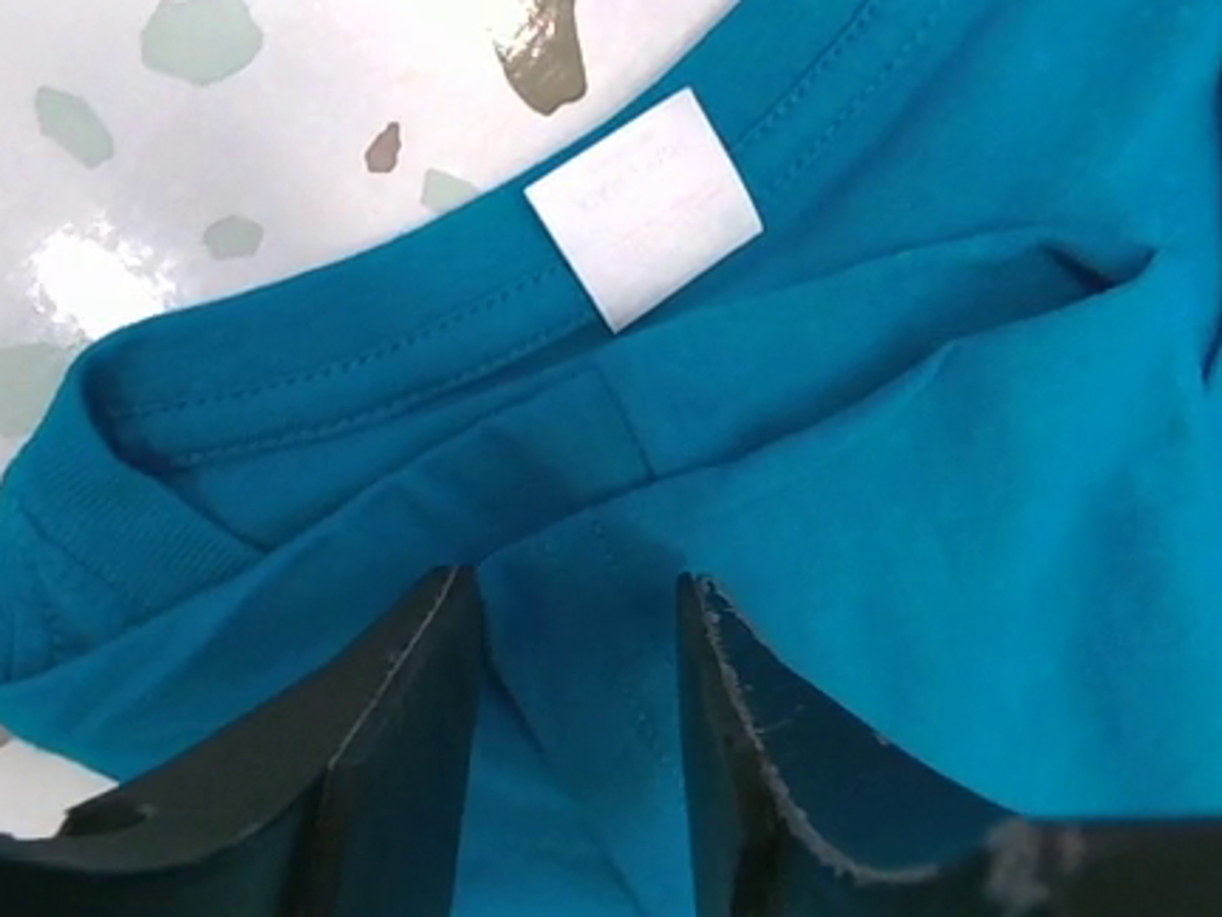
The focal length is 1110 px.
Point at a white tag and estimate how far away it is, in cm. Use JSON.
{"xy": [652, 208], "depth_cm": 14.7}
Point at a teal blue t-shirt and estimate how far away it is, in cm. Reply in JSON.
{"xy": [1084, 428], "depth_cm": 15.3}
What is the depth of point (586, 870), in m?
0.166
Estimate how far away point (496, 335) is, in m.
0.152
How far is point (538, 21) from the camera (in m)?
0.148
